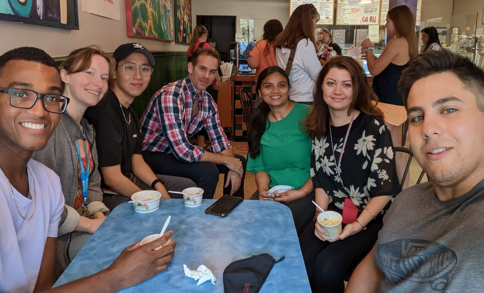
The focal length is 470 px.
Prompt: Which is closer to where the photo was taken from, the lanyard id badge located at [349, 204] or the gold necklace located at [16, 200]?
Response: The gold necklace

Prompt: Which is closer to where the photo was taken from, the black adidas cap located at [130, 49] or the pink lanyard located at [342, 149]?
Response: The pink lanyard

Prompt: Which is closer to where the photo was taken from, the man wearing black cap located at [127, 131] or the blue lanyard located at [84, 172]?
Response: The blue lanyard

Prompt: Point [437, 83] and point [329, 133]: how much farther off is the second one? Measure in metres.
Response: 0.79 m

